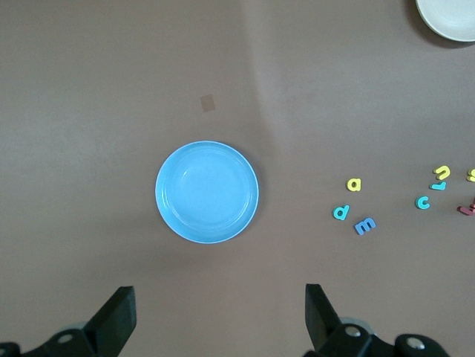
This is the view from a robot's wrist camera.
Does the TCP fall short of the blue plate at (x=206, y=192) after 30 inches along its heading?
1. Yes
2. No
2.
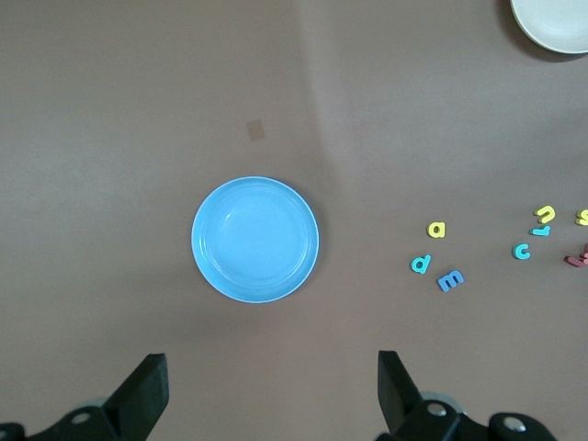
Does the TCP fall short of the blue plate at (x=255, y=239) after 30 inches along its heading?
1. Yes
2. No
2.
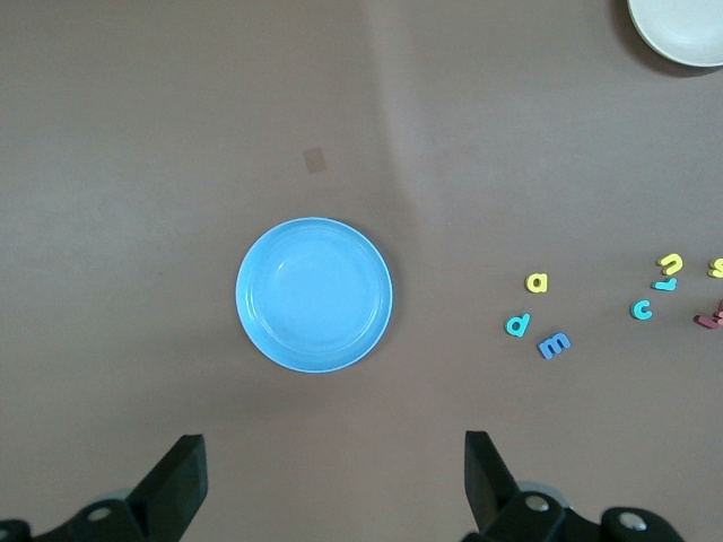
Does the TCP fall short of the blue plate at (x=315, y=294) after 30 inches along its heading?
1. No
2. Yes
1.
